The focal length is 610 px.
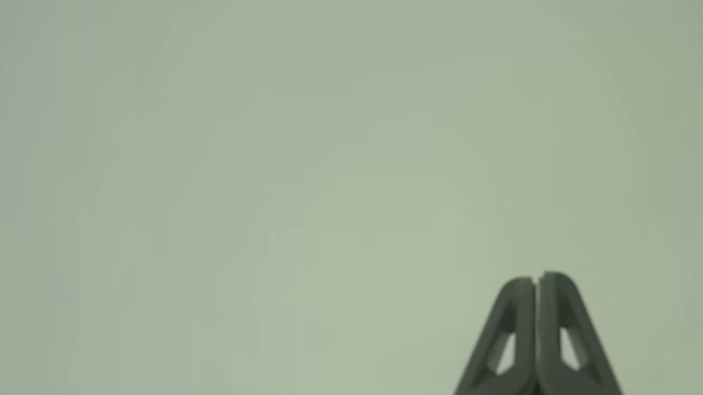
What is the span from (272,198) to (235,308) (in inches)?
5.27

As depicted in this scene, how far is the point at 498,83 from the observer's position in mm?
503

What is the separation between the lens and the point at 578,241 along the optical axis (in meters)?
0.561

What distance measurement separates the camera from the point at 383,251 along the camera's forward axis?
592mm

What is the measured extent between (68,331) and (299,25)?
390 mm

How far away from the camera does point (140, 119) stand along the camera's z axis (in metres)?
0.555

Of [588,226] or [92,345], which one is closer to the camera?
[588,226]

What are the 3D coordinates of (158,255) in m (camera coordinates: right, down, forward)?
(-0.172, 0.055, 0.617)

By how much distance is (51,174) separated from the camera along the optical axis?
1.923 ft

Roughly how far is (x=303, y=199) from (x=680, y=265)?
36.9 centimetres

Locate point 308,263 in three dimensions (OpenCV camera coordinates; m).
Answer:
(-0.039, 0.064, 0.608)

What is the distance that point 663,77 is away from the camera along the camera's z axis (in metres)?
0.478

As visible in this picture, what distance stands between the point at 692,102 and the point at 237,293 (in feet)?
1.496

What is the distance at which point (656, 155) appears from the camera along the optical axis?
20.08 inches

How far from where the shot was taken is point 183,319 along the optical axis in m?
0.651

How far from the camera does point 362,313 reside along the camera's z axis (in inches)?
24.82

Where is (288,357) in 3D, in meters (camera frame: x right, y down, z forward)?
(-0.065, 0.168, 0.664)

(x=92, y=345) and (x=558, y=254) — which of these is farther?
(x=92, y=345)

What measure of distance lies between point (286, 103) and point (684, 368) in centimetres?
50.5

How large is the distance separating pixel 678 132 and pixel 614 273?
15.6cm
